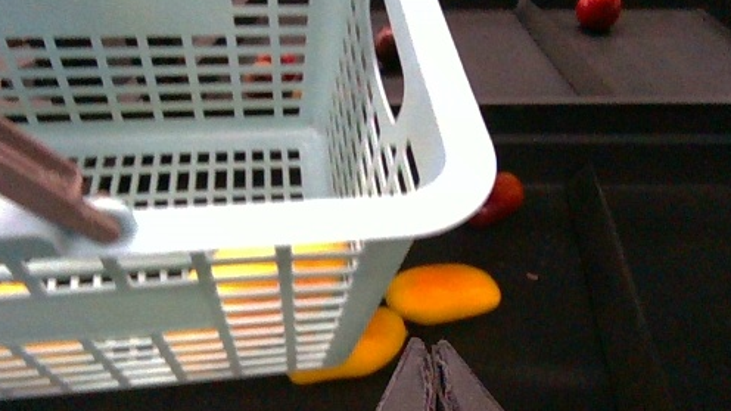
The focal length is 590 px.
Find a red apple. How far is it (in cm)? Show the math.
Position in the image: (597, 5)
Opposite edges: (576, 8), (621, 8)
Size in pixels = 621 - 576 = 45 px
Physical size ≈ 9.1 cm
Depth = focal length * physical size / size in pixels = 590 * 9.1 / 45 = 119.3 cm
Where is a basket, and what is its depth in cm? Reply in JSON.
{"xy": [165, 24], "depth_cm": 38.7}
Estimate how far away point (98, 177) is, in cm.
42.6
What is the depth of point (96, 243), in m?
0.17
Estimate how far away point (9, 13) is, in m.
0.37
